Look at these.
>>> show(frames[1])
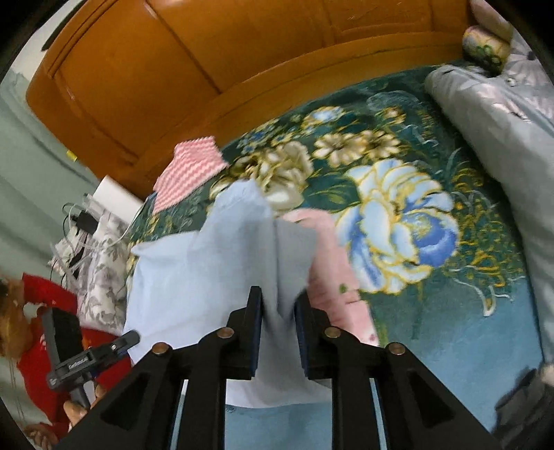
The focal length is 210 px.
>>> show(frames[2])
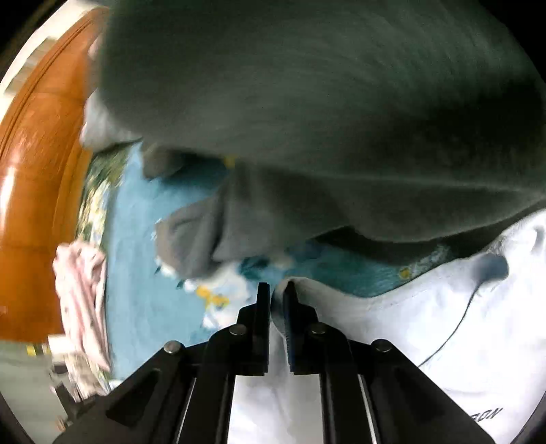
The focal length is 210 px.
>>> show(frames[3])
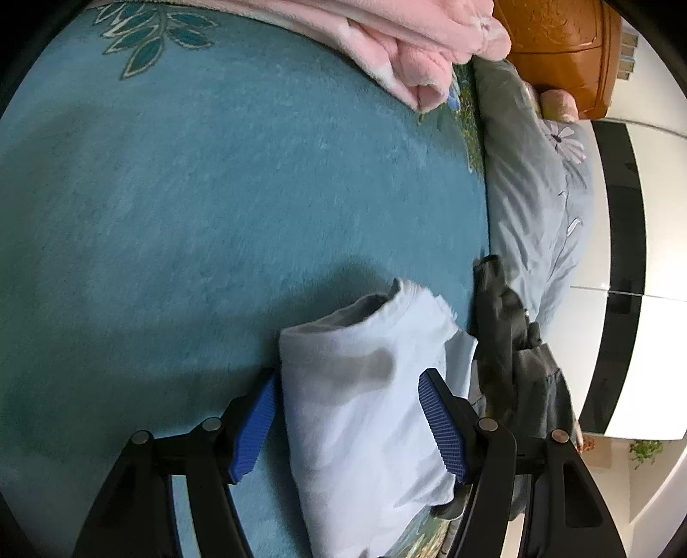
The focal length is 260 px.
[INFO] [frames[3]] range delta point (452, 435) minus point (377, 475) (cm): -6
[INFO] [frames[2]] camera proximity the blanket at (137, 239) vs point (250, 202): point (250, 202)
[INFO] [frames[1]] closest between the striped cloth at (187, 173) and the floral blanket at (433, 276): floral blanket
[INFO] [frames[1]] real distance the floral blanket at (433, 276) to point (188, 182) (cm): 53
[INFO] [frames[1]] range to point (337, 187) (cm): 33
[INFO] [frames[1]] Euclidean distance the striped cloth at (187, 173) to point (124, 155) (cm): 20
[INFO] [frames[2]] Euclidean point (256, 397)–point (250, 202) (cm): 16
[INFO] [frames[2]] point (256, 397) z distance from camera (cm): 14
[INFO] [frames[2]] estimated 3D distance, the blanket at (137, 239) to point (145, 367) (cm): 28
